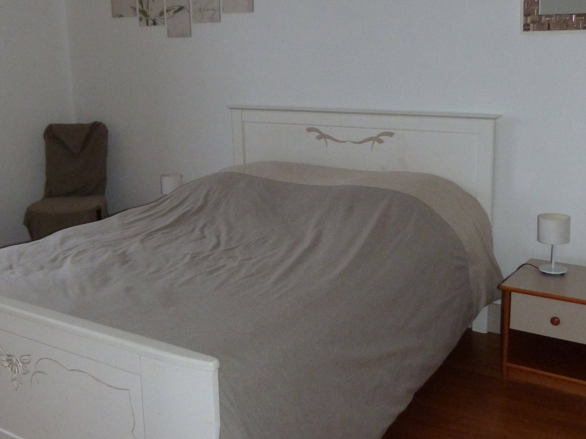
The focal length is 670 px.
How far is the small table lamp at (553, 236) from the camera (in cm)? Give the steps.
Endpoints: (554, 213), (552, 274)
True span ≈ 27.3 cm
Apparent span = √((554 − 552)² + (274 − 213)²) = 61 px
Depth = focal length × true span / apparent span = 670 × 27.3 / 61 = 299.9 cm
